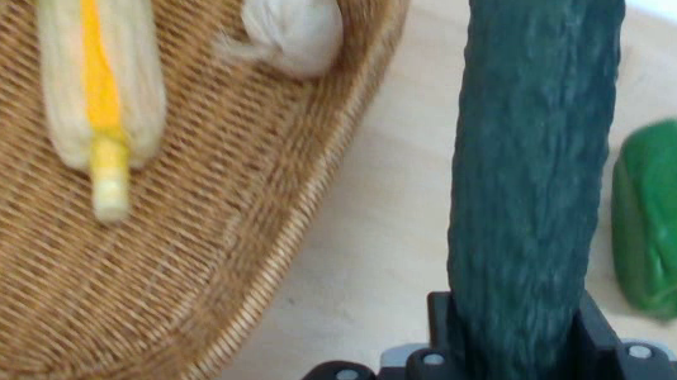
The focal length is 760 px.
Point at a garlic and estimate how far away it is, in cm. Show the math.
Position in the image: (289, 13)
Endpoints: (242, 8), (343, 37)
Apparent span = √((343 - 242)² + (37 - 8)²) = 105 px
Physical span ≈ 5.0 cm
Depth = focal length × physical span / apparent span = 760 × 5.0 / 105 = 36.2 cm
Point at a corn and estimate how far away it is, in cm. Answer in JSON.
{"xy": [100, 65], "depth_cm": 34.6}
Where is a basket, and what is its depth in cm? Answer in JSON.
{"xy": [107, 323], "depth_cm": 37.0}
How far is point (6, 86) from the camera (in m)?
0.401
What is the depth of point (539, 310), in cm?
16.2
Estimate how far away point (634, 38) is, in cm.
40.9
